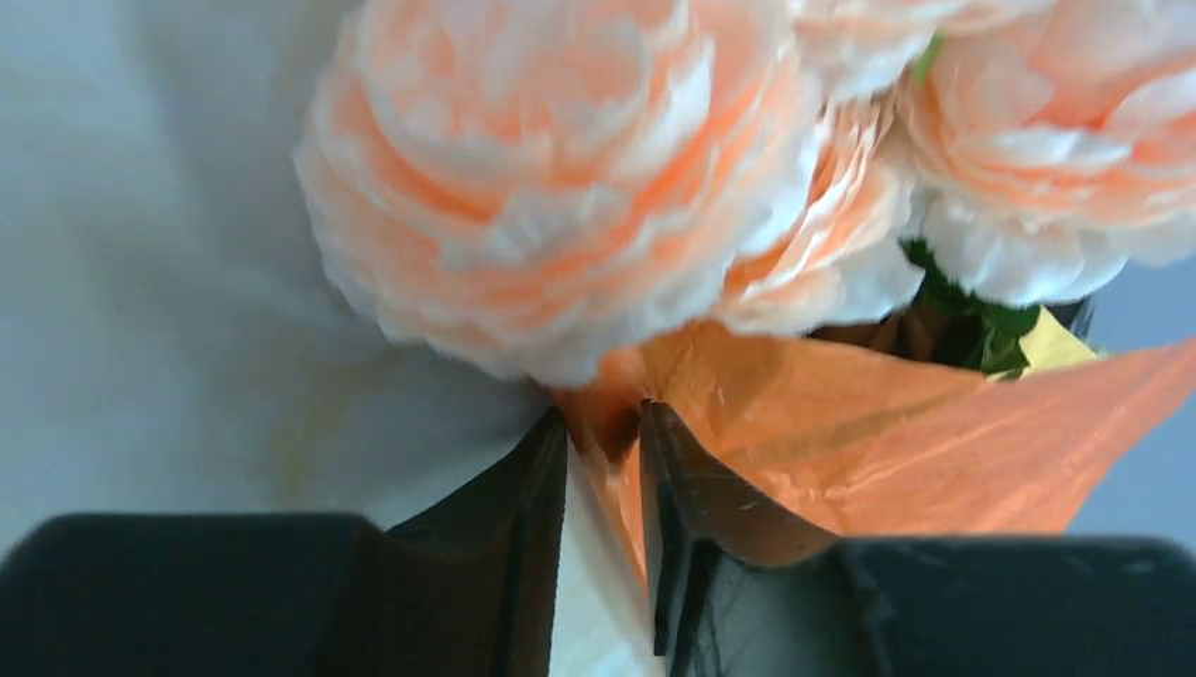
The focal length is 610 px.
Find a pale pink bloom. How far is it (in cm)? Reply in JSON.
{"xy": [559, 151], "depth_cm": 7.9}
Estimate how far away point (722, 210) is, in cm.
8.8
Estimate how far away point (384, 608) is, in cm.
4.1
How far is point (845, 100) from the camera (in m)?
0.105
